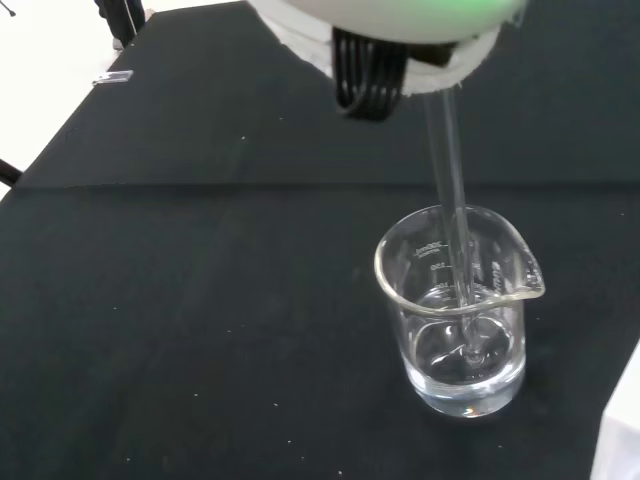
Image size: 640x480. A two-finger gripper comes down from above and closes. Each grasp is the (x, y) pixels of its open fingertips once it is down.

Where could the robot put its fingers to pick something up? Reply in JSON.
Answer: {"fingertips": [[365, 303], [555, 284]]}

